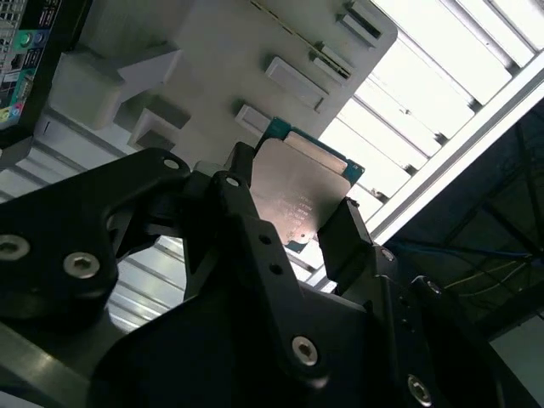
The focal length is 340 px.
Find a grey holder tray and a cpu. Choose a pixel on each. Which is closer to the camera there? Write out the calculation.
Grey holder tray: at (212, 50), depth: about 28.1 cm
Cpu: at (298, 186), depth: about 14.1 cm
Compare the depths: 14.1 < 28.1
Closer: cpu
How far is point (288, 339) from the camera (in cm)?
6.1
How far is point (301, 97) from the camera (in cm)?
28.7
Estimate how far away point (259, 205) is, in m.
0.146
